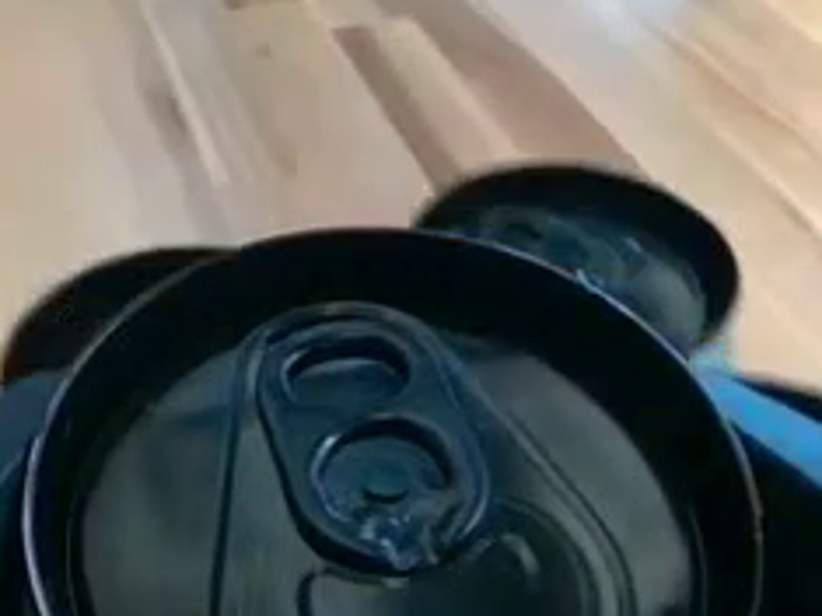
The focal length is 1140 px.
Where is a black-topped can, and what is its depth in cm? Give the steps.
Position in the image: (393, 519)
Edges: (25, 538), (756, 544)
Span in pixels = sqrt((756 - 25)**2 + (544 - 538)**2) = 731 px
Physical span ~ 5.4 cm
Distance from the camera = focal length * physical span / span in pixels = 1140 * 5.4 / 731 = 8.4 cm
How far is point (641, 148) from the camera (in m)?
0.490
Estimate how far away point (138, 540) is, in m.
0.087
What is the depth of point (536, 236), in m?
0.182
